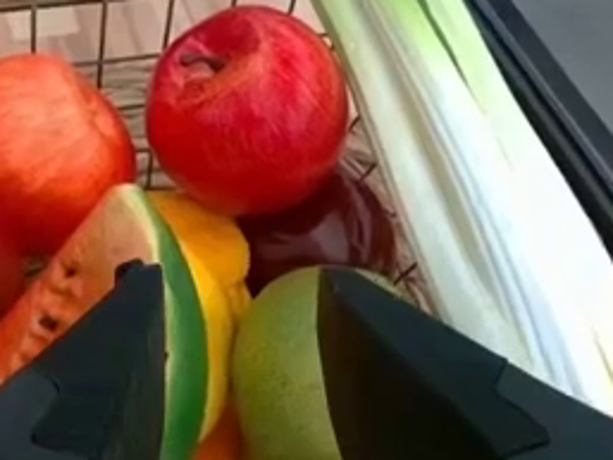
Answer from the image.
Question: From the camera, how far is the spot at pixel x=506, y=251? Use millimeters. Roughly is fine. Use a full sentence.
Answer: The spot at pixel x=506, y=251 appears at a camera distance of 265 millimetres.

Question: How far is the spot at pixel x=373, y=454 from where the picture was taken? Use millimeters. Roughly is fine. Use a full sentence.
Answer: From the viewpoint of this photo, the spot at pixel x=373, y=454 is 91 millimetres away.

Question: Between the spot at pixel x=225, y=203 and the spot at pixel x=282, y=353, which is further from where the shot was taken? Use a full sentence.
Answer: Between the spot at pixel x=282, y=353 and the spot at pixel x=225, y=203, the one lying at greater depth is the spot at pixel x=225, y=203.

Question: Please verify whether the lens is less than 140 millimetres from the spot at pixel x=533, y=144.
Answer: no

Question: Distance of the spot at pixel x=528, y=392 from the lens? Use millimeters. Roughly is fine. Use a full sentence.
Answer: The scene depth at the spot at pixel x=528, y=392 is 75 millimetres.

